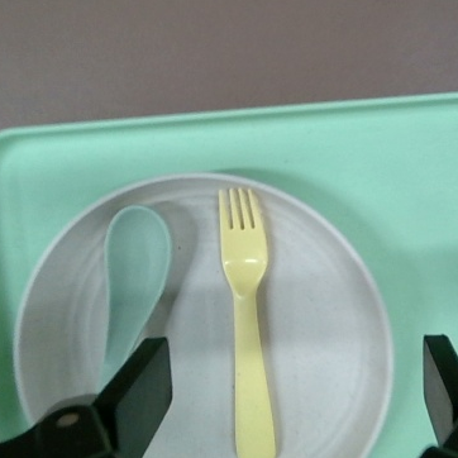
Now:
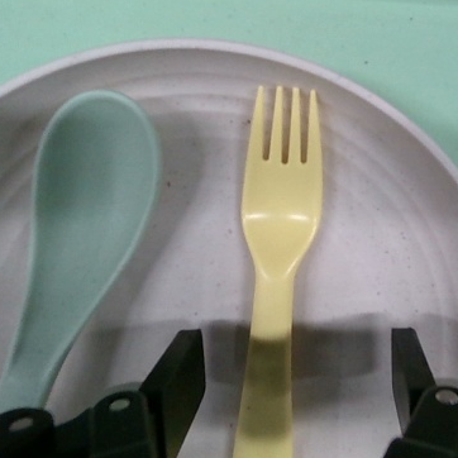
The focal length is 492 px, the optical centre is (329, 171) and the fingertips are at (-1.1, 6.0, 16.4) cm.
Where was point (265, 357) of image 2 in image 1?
[244, 342]
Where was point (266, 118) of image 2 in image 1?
[227, 206]
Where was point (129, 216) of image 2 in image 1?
[158, 269]
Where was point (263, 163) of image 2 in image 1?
[230, 231]
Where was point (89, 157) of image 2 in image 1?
[132, 237]
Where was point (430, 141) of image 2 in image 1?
[314, 212]
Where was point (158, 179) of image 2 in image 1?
[172, 245]
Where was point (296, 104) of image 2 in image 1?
[245, 193]
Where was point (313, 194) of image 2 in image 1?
[260, 245]
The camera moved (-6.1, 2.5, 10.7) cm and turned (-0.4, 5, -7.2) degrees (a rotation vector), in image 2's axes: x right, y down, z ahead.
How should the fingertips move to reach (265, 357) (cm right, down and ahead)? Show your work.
Match in image 1: (244, 342)
Lens distortion: small
Without the rotation = (244, 342) rotated by (0.4, -5, 7.2) degrees = (178, 327)
Disparity in x = 178 - 265 = -87 px
Pixels from centre = 178 - 329 = -151 px
Depth = (focal length * move right - pixels from centre * move ahead) / disparity = (492 * (-6.1) - (-151) * 10.7) / (-87) = (-3001.2 - (-1615.7)) / (-87) = -1385.5 / (-87) = 15.9 cm
Right of the camera = (x - centre x) * depth / focal length = (265 - 329) * 15.9 / 492 = -2.1 cm
Down from the camera = (y - centre y) * depth / focal length = (357 - 171) * 15.9 / 492 = 6.0 cm
Offset = (right, down, depth) - fingertips = (-2.1, 6.0, 15.9) - (-1.1, 6.0, 16.4) = (-1.0, 0.0, -0.5) cm
Between the fingers? yes
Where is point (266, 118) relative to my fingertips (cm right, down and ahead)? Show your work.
Match in image 1: (227, 206)
Lens distortion: small
Without the rotation = (227, 206) rotated by (0.4, -5, 7.2) degrees = (178, 187)
Disparity in x = 178 - 266 = -88 px
Pixels from centre = 178 - 329 = -151 px
Depth = (focal length * move right - pixels from centre * move ahead) / disparity = (492 * (-6.1) - (-151) * 10.7) / (-88) = (-3001.2 - (-1615.7)) / (-88) = -1385.5 / (-88) = 15.7 cm
Right of the camera = (x - centre x) * depth / focal length = (266 - 329) * 15.7 / 492 = -2.0 cm
Down from the camera = (y - centre y) * depth / focal length = (118 - 171) * 15.7 / 492 = -1.7 cm
Offset = (right, down, depth) - fingertips = (-2.0, -1.7, 15.7) - (-1.1, 6.0, 16.4) = (-0.9, -7.7, -0.7) cm
Between the fingers? no
